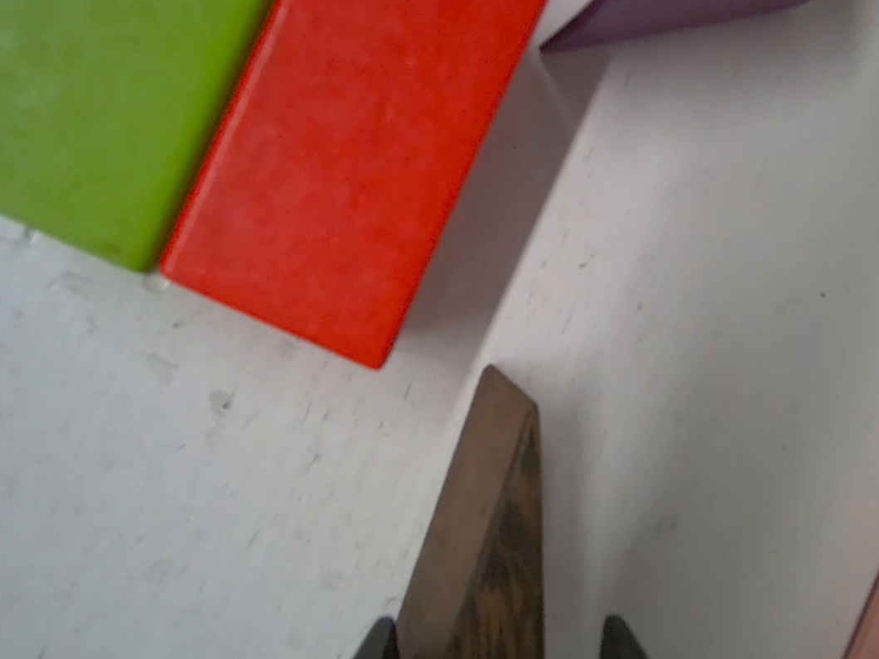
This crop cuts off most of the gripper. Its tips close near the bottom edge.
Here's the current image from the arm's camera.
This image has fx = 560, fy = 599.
Along the tool's up/down axis, how far is the dark brown wedge located at x=475, y=595 from the gripper's pointing line, in centimeters? A rough figure will do. Number only. Use signs: + is down.
-2
